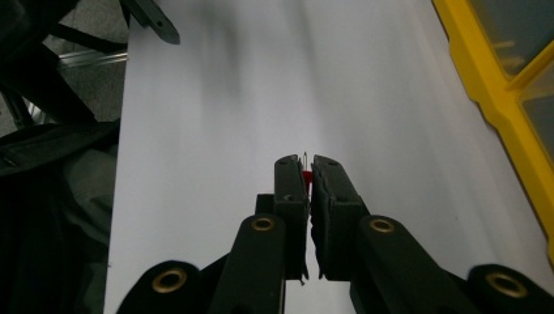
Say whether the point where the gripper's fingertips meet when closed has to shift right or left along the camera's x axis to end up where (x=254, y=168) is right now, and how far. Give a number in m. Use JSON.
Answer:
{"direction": "left", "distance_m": 0.027}

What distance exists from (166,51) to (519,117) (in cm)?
30.8

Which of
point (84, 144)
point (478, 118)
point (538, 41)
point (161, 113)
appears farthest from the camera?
point (84, 144)

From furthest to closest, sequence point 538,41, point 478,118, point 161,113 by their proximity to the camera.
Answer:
point 161,113
point 478,118
point 538,41

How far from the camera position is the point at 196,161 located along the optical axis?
0.786ft

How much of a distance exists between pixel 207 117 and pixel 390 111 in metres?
0.158

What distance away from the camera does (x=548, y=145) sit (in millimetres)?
177

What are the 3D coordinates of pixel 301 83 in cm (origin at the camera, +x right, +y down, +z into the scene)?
(2.2, -6.7, 25.7)

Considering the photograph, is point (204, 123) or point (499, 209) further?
point (204, 123)

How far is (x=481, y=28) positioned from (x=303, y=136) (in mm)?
164

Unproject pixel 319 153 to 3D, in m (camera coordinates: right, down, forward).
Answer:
(0.034, -0.003, 0.228)

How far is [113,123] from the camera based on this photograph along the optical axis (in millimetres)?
429

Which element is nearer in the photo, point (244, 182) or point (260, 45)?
point (244, 182)

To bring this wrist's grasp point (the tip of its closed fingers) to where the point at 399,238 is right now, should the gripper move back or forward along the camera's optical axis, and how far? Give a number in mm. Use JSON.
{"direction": "back", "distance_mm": 50}

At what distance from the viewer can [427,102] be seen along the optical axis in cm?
23.2

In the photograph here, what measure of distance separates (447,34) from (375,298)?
0.275m

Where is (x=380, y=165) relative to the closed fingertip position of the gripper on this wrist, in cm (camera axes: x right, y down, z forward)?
(7.1, 0.0, 10.5)

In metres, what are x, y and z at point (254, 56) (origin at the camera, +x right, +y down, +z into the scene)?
(-0.022, -0.097, 0.275)

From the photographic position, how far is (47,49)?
123.8 centimetres

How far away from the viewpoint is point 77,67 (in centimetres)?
123.3

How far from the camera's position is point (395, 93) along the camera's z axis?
239mm

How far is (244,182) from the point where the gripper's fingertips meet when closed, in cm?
12.0

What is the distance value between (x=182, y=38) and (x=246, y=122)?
12.9cm

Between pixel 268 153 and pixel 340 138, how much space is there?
0.196 ft

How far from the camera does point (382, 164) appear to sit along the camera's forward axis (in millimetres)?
217

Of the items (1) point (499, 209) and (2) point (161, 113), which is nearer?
(1) point (499, 209)

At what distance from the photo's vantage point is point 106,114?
1.116m
